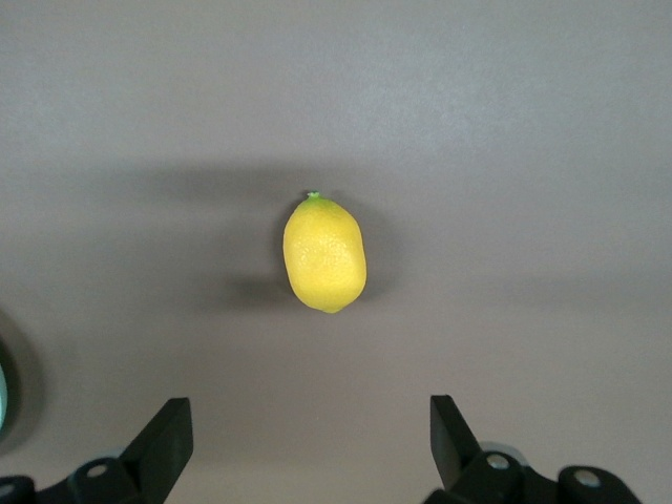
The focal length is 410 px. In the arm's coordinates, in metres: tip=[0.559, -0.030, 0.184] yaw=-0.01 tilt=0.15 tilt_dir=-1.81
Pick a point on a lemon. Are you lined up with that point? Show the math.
Lemon: pixel (324, 254)
Where the gripper would land: (327, 291)
Gap right in the image ≈ -0.001 m
Gap up in the image ≈ 0.027 m
Image right, in the arm's axes = (cos(yaw), sin(yaw)) = (cos(-0.01), sin(-0.01)) = (1.000, -0.010)
Image up, in the arm's axes = (-sin(yaw), cos(yaw)) = (0.010, 1.000)
Move = gap right × image right + gap up × image up = -0.001 × (1.000, -0.010) + 0.027 × (0.010, 1.000) = (-0.001, 0.027) m
Goal = tip + move = (0.559, -0.030) + (-0.001, 0.027) = (0.558, -0.003) m
Length of the move = √((-0.001)² + 0.027²) = 0.027 m
Lined up (within 0.02 m)? 0.027 ≥ 0.02, so no
